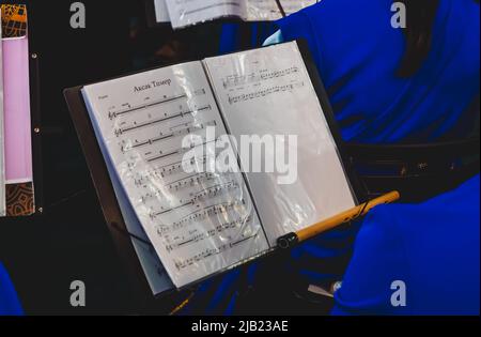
(1) What depth does the camera see the black music folder located at (212, 161) at (cm)?
Solution: The depth is 128 cm.
(2) What depth does the camera see the sheet music page located at (160, 175) at (cm)?
Solution: The depth is 124 cm.
(3) I need the width of the sheet music page located at (160, 175). Use cm.
Solution: 17 cm, roughly.
(4) Let me know the length of the sheet music page located at (160, 175). Use cm.
Solution: About 32 cm.
